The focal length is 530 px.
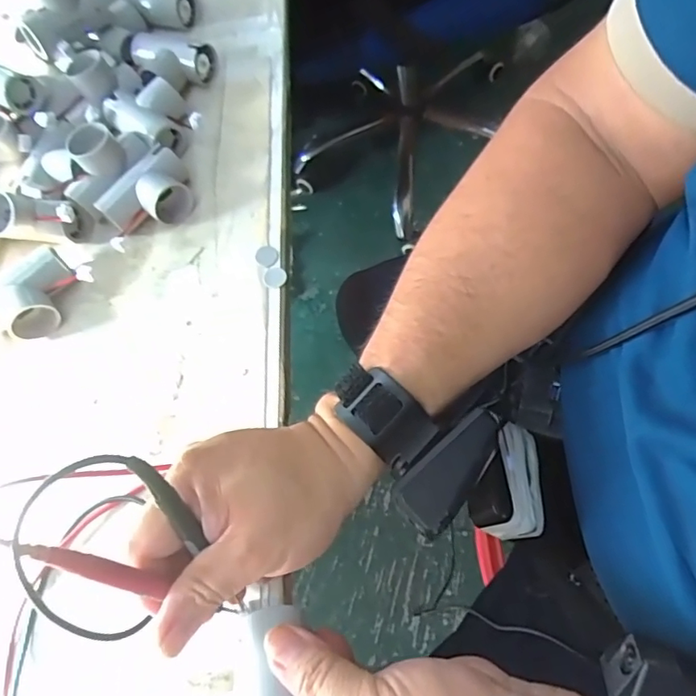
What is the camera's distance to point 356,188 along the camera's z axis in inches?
54.99

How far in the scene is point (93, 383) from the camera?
0.388 metres

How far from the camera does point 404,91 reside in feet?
4.260

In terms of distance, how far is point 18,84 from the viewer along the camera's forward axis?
45.8 cm

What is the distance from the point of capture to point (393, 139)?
137.0 cm

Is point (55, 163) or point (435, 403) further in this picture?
point (55, 163)

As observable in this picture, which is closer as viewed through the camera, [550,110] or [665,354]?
[665,354]

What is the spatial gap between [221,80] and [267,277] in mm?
241

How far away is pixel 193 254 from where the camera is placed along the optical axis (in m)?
0.422

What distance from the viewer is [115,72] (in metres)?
0.488

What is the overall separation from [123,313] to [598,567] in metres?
0.363

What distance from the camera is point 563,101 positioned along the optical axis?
0.276m

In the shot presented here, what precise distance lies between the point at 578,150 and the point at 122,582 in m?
0.302

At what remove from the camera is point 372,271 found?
2.237 feet

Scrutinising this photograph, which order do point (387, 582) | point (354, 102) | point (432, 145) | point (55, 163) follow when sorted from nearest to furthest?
point (55, 163) → point (387, 582) → point (432, 145) → point (354, 102)

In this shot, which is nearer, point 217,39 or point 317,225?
point 217,39

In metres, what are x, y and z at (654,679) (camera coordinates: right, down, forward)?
(0.115, 0.124, 0.199)

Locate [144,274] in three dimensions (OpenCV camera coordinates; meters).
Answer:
(-0.162, -0.059, 0.424)

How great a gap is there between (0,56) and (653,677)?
84.9cm

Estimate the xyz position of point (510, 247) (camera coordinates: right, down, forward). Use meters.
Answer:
(0.084, -0.052, 0.276)

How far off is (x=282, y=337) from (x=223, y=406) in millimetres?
64

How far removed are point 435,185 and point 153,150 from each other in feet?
3.362

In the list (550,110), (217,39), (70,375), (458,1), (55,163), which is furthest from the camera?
(458,1)
